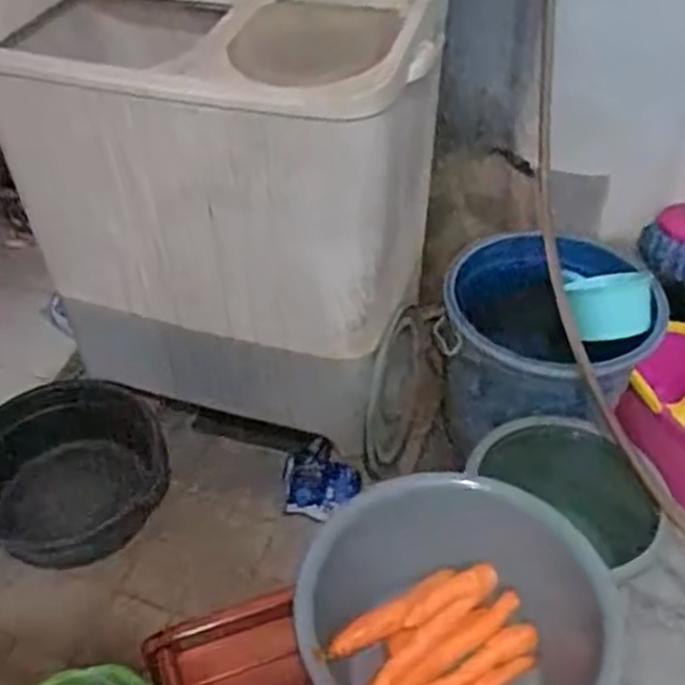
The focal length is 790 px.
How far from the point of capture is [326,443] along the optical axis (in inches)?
65.77

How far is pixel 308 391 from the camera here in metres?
1.584

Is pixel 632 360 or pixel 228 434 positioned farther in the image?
pixel 228 434

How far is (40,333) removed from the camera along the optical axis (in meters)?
2.125

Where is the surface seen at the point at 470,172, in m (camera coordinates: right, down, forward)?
(0.310, -0.413, 1.946)

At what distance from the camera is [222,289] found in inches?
56.83

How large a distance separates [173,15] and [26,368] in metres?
1.149

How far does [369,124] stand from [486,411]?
2.137 feet

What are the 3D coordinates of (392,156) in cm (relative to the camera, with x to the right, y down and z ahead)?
(7.5, -28.0, 120.4)

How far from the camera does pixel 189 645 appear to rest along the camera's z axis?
859 mm

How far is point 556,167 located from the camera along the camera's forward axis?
2001mm

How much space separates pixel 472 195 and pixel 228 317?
0.819 m

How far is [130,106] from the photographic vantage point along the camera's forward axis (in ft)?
3.787

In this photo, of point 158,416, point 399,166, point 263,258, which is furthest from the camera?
point 158,416

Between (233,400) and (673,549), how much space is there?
92.2cm

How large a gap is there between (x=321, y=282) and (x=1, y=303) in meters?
1.114

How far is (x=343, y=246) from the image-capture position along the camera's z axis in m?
1.344

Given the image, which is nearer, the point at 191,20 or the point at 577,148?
the point at 191,20

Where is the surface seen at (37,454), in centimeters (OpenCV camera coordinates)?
(-65.3, 23.8, 166.4)

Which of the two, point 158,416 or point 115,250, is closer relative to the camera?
point 115,250

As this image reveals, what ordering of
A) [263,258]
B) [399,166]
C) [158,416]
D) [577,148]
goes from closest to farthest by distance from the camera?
[399,166] → [263,258] → [158,416] → [577,148]

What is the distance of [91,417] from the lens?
67.56 inches

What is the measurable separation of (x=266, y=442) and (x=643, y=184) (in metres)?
1.076
